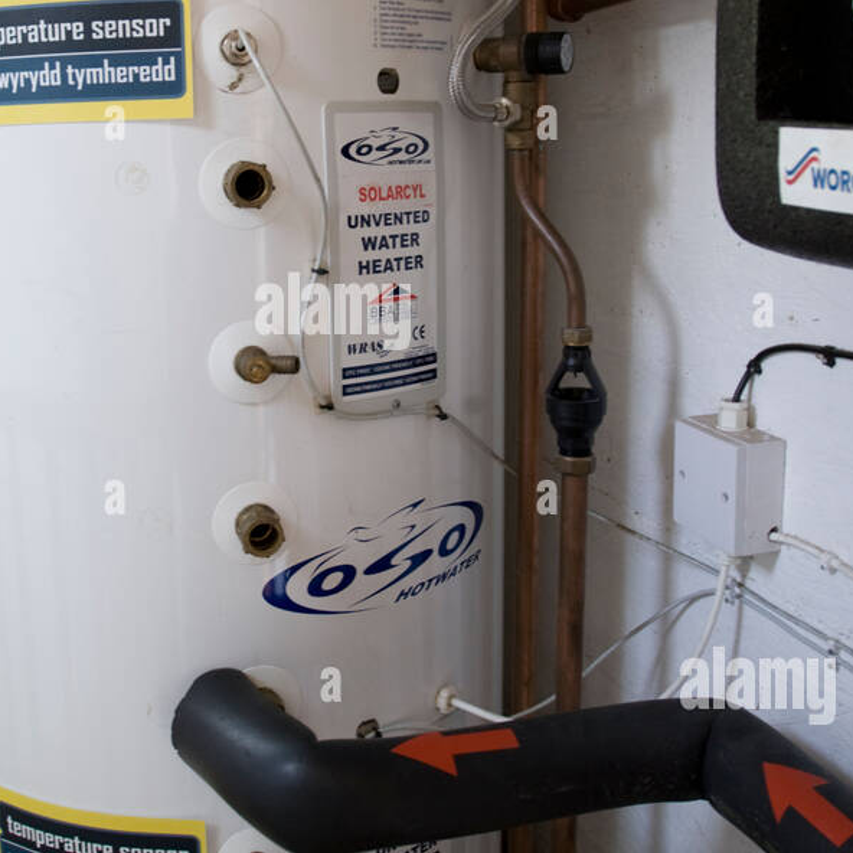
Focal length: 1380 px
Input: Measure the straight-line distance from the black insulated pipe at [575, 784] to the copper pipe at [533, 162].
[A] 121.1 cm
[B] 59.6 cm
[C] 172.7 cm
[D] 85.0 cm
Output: B
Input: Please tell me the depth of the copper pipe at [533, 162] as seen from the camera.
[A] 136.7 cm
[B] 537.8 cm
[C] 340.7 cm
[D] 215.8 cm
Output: A
